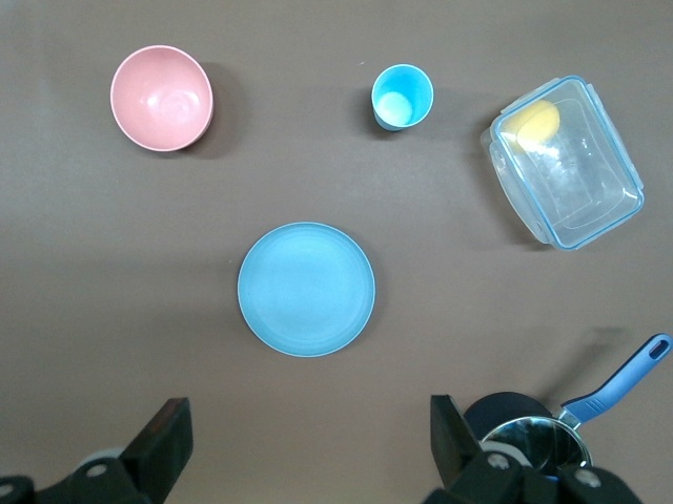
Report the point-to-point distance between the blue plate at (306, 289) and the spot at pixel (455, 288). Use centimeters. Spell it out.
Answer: Twenty-three centimetres.
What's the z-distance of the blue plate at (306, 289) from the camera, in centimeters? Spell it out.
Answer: Sixty-one centimetres.
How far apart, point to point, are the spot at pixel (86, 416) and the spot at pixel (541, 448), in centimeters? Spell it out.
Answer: Seventy centimetres.
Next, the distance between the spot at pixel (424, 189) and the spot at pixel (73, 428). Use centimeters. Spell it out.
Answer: Sixty-seven centimetres.
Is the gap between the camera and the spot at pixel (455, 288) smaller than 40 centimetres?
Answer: No.
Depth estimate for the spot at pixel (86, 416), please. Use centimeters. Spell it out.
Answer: Sixty-four centimetres.
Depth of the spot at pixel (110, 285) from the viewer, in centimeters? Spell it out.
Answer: Sixty-two centimetres.
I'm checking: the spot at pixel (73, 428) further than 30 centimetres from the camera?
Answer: Yes.
